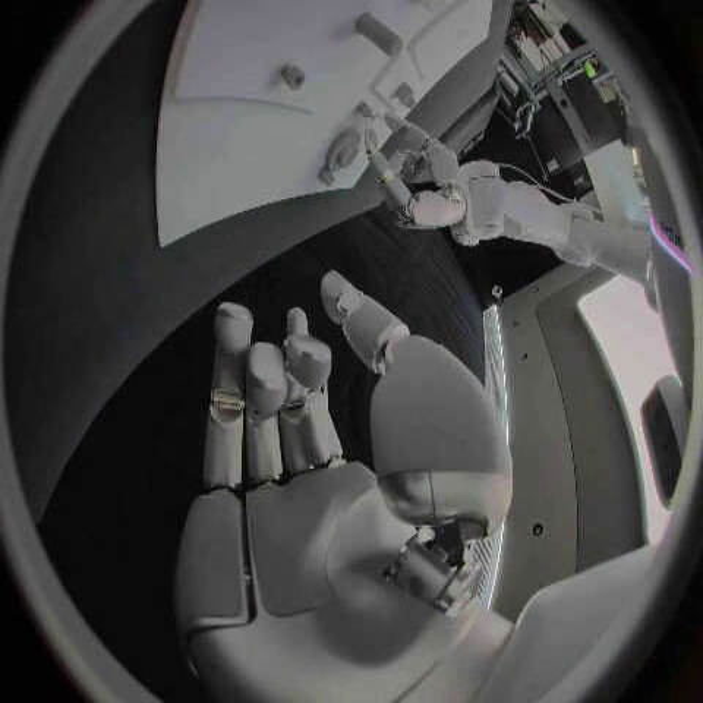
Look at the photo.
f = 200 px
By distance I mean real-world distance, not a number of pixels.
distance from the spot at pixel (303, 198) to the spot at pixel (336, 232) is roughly 0.8 m
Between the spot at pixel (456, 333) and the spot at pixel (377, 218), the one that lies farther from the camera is the spot at pixel (456, 333).
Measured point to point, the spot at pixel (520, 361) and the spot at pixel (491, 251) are 1.3 m apart.
